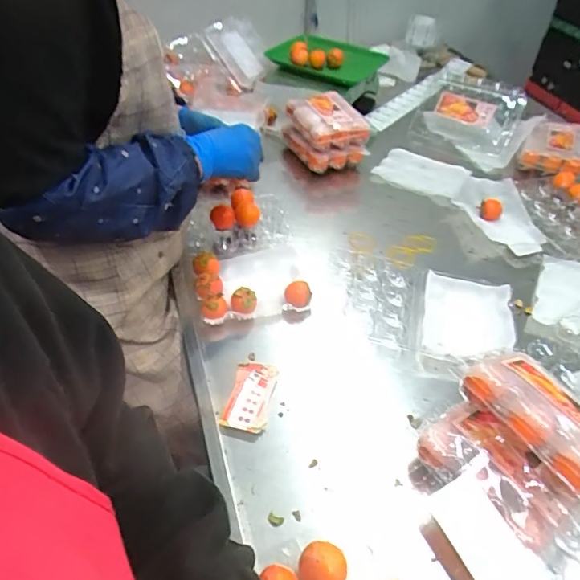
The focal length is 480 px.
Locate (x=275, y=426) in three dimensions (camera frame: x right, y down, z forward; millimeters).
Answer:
(-20, 181, 633)

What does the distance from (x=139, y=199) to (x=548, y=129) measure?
3.344 feet

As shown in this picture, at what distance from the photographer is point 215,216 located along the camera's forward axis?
87.6 cm

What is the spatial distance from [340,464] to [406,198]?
24.00 inches

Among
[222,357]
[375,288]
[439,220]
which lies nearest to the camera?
[222,357]

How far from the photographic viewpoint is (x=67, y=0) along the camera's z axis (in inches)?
17.97

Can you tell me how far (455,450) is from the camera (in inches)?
21.61

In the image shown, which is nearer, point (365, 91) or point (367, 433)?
point (367, 433)

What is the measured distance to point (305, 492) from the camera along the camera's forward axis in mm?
570

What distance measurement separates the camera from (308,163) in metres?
1.019

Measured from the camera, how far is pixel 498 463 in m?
0.530

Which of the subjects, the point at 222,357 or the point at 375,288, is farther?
the point at 375,288

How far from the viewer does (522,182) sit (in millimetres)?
1073

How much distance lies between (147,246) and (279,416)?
303mm

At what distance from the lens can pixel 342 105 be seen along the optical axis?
3.302ft

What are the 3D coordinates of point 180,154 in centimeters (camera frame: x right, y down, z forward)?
(-13.9, -17.2, 60.5)

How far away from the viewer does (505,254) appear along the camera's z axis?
89.0 cm

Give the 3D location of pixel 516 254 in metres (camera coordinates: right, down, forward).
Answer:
(0.434, -0.069, 0.914)

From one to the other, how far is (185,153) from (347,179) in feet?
1.662

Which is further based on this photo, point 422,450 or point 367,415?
point 367,415

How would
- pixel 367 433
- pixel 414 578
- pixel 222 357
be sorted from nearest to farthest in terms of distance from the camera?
pixel 414 578 → pixel 367 433 → pixel 222 357

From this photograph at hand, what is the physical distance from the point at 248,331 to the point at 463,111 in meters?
0.833

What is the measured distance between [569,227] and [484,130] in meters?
0.341
